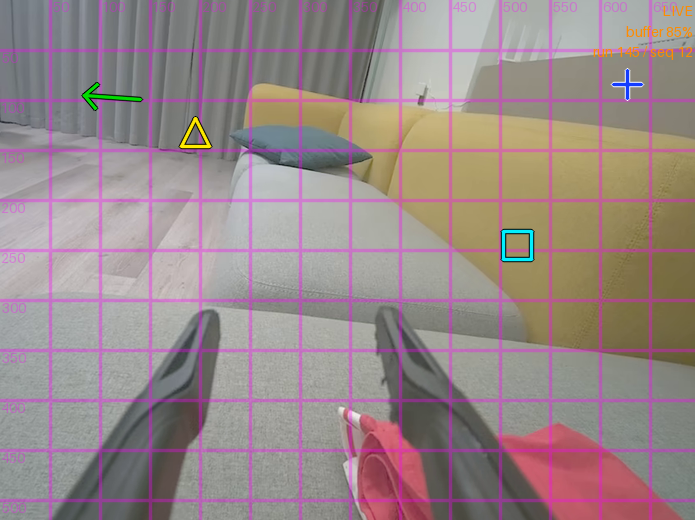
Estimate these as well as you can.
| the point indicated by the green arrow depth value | 320 centimetres |
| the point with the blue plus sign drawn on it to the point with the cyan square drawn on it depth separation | 22 centimetres |
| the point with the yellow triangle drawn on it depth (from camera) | 351 centimetres |
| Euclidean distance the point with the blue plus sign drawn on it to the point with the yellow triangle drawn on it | 324 centimetres |
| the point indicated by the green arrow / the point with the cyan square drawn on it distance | 371 centimetres |
